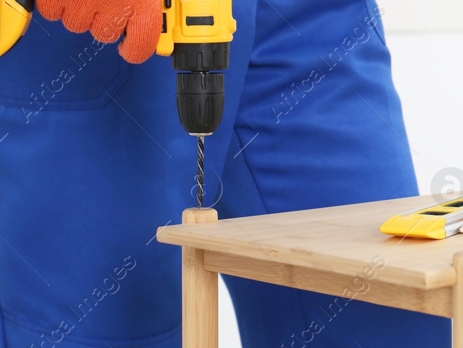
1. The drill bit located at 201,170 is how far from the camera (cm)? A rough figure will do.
Around 128 cm.
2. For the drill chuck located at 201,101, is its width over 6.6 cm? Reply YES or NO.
NO.
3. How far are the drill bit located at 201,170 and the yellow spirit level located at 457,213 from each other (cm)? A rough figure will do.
Around 21 cm.
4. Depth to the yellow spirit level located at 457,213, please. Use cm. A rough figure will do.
Around 121 cm.
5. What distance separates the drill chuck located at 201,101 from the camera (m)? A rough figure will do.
Around 1.23 m.
